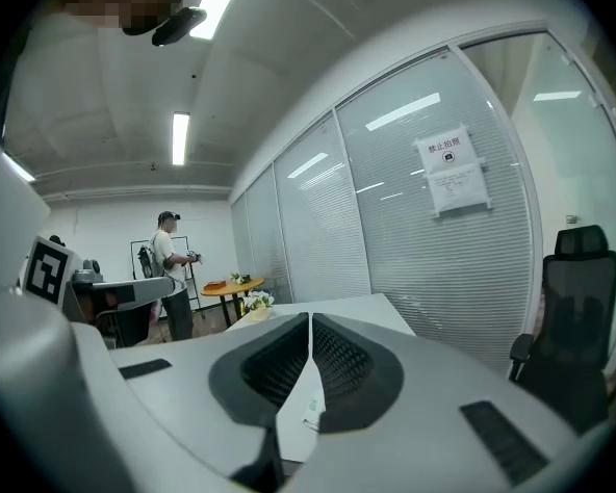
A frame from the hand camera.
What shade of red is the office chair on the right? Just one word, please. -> Black
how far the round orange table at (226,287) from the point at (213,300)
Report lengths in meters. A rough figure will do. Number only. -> 2.0
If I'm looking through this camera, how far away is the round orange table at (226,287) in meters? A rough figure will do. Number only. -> 2.3
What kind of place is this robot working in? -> An office-like room with glass partitions
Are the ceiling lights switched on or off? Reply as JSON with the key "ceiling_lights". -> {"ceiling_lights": "on"}
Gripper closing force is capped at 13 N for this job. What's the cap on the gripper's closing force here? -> 13 N
